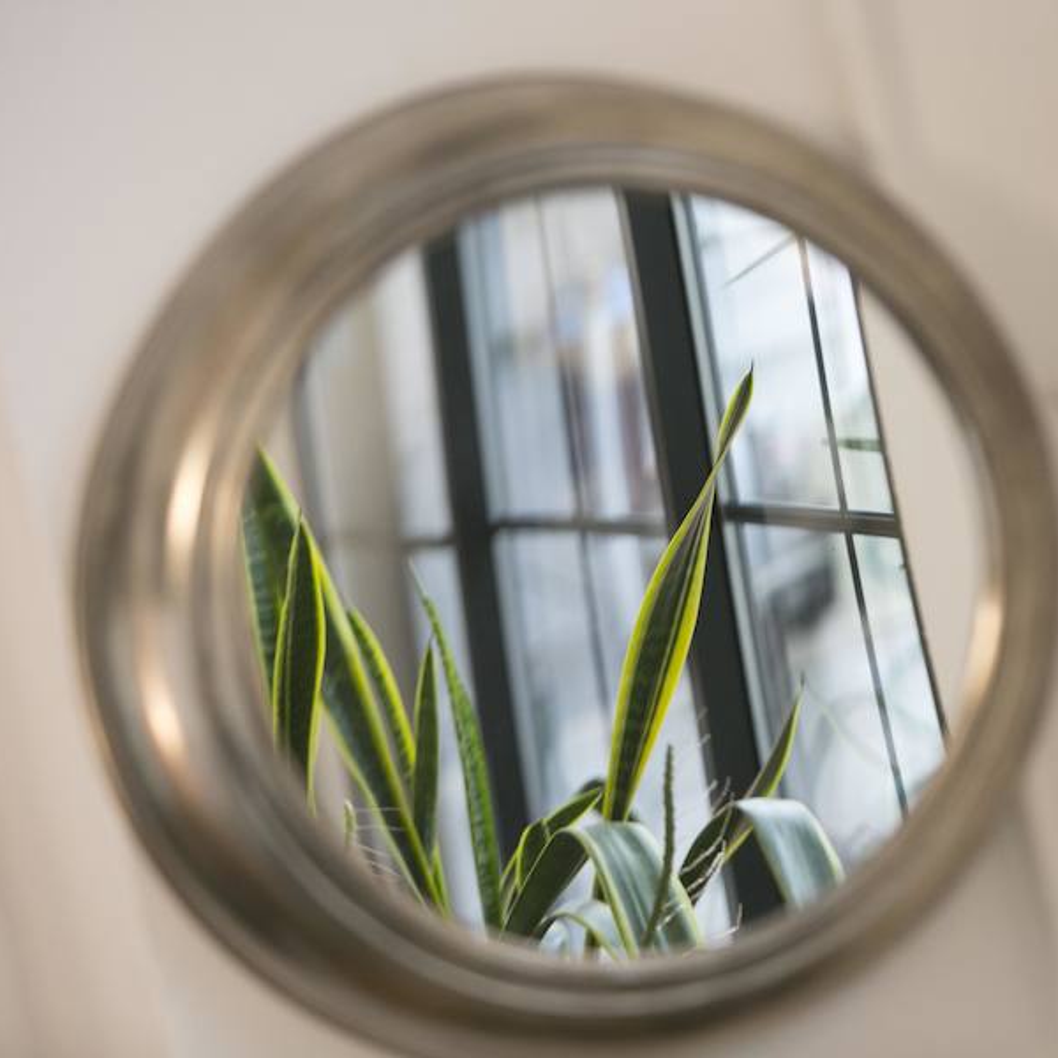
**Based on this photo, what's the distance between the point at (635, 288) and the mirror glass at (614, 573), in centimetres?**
The distance is about 11.2 centimetres.

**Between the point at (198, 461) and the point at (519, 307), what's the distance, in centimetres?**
It's about 14.3 centimetres.

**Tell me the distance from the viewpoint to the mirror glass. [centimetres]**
Depth: 74.5 centimetres.

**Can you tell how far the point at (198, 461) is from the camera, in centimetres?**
Close to 64.4 centimetres.

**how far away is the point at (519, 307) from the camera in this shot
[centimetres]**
Roughly 72.2 centimetres from the viewpoint.

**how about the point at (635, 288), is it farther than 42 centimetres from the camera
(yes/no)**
Yes

